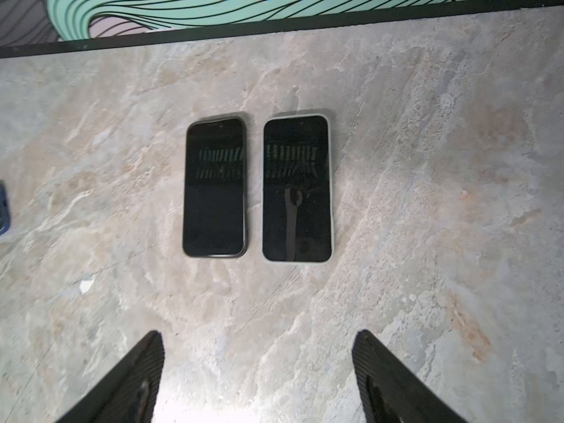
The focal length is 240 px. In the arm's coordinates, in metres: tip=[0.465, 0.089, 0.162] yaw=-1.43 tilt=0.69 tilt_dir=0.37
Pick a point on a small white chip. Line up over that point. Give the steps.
Small white chip: pixel (86, 284)
Going straight down, the gripper lands at: (282, 293)
Offset right in the image ≈ -0.239 m
Offset up in the image ≈ 0.005 m
Image right, in the arm's axes = (cos(yaw), sin(yaw)) = (cos(-1.43), sin(-1.43)) = (0.140, -0.990)
Image up, in the arm's axes = (-sin(yaw), cos(yaw)) = (0.990, 0.140)
Move = offset right × image right + offset up × image up = -0.239 × (0.140, -0.990) + 0.005 × (0.990, 0.140) = (-0.029, 0.237) m
Goal = tip + move = (0.465, 0.089) + (-0.029, 0.237) = (0.436, 0.326) m
Length of the move = √((-0.029)² + 0.237²) = 0.239 m
Lined up already (within 0.02 m)? 0.239 ≥ 0.02, so no
